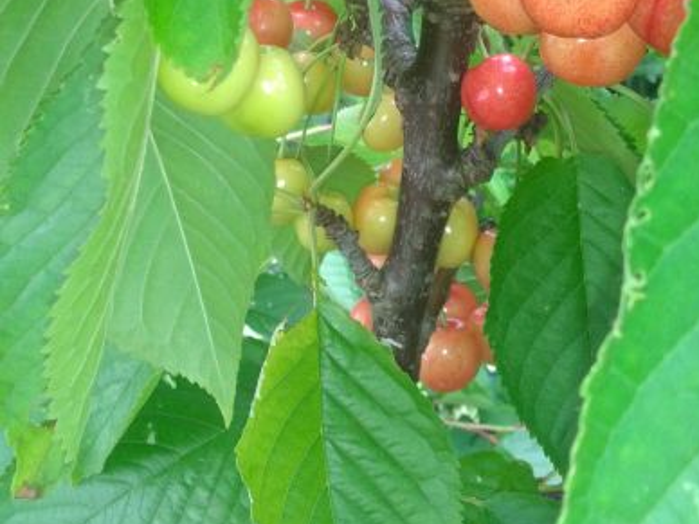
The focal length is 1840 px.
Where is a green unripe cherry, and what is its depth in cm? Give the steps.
Position in the image: (213, 85)
Edge pixels: (166, 94), (256, 69)
Span in the image = sqrt((256 - 166)^2 + (94 - 69)^2) = 93 px
True span ≈ 1.6 cm
Depth = focal length * true span / span in the image = 1840 * 1.6 / 93 = 31.7 cm
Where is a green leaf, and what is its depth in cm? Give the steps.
Position in the image: (163, 242)
Edge pixels: (72, 458), (137, 0)
Span in the image = sqrt((137 - 72)^2 + (458 - 0)^2) = 463 px
True span ≈ 8.9 cm
Depth = focal length * true span / span in the image = 1840 * 8.9 / 463 = 35.4 cm
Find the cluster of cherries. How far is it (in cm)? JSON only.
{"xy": [575, 6], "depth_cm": 30.7}
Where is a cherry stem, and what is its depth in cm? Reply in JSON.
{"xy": [377, 36], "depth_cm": 34.7}
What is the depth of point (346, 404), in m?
0.381
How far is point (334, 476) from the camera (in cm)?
37.6
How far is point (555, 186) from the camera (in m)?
0.416
